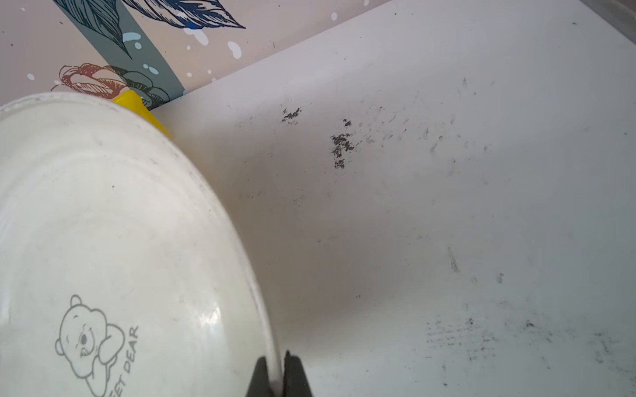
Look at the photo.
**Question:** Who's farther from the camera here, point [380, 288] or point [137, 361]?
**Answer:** point [380, 288]

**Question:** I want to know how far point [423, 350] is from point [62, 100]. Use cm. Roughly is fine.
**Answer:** approx. 27 cm

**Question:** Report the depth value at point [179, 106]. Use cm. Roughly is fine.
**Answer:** approx. 48 cm

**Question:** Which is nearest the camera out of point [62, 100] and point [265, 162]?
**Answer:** point [62, 100]

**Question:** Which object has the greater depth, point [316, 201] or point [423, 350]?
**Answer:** point [316, 201]

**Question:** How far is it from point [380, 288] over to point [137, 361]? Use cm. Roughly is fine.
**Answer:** approx. 20 cm

